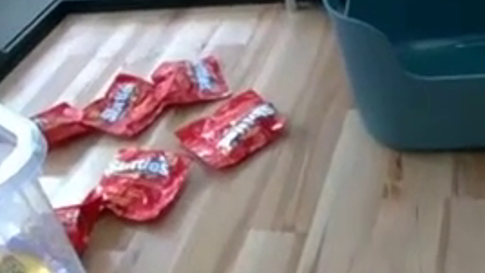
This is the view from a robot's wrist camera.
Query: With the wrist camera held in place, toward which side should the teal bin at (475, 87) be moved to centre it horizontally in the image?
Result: left
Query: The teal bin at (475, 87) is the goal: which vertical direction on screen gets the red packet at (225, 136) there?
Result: up
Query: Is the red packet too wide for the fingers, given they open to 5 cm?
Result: yep
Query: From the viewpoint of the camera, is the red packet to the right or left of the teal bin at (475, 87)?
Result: left
